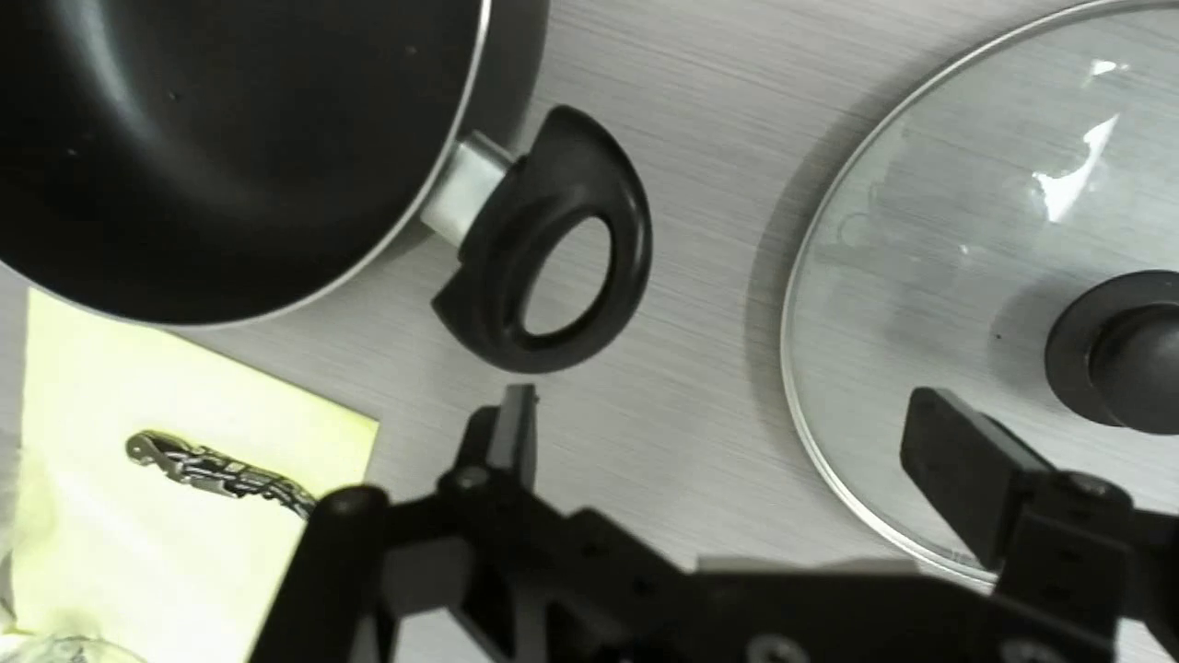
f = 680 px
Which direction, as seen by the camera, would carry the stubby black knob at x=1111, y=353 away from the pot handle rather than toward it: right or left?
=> right
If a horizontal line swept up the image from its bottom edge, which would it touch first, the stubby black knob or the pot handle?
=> the stubby black knob
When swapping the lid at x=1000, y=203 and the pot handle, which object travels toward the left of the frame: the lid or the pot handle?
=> the lid
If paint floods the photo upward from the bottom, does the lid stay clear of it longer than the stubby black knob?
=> yes
